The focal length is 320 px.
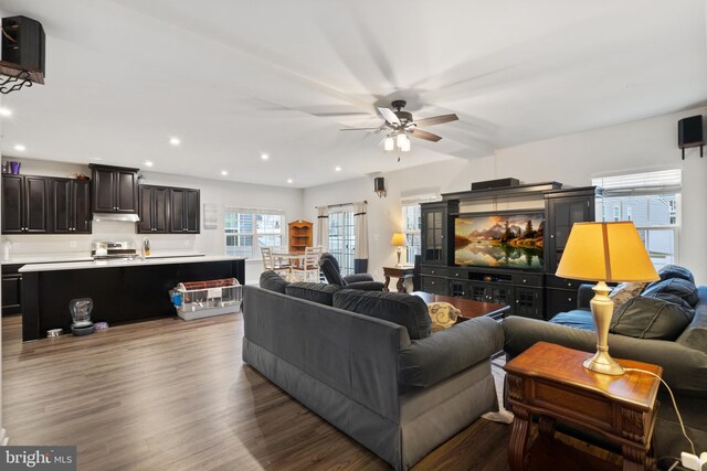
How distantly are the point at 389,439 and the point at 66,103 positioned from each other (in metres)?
4.40

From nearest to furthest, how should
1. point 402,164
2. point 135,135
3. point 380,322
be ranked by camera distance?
1. point 380,322
2. point 135,135
3. point 402,164

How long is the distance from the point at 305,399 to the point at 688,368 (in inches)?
88.1

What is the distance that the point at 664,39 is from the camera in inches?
92.2

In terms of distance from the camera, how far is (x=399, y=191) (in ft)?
23.2

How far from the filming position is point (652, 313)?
1.80m

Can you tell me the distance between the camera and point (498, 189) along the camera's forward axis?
485 cm

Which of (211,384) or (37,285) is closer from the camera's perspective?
(211,384)

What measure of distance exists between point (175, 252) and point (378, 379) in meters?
6.98

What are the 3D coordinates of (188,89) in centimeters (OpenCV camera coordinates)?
(-160, -141, 313)

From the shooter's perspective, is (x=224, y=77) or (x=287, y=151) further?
(x=287, y=151)

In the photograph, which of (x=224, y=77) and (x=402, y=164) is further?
(x=402, y=164)

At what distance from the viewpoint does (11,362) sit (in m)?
3.36

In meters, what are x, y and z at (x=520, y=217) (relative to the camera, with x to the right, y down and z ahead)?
(2.48, -0.26, 4.80)

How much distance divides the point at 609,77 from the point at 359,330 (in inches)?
125

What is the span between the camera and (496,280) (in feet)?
16.1

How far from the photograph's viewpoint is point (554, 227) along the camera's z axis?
4359 millimetres

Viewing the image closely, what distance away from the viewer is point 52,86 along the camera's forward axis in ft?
9.93

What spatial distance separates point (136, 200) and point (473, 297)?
22.2 feet

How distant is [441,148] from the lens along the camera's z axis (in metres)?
5.08

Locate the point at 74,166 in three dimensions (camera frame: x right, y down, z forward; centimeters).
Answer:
(-545, -136, 632)

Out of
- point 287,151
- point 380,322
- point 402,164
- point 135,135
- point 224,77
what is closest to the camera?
point 380,322

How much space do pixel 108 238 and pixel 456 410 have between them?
24.2 ft
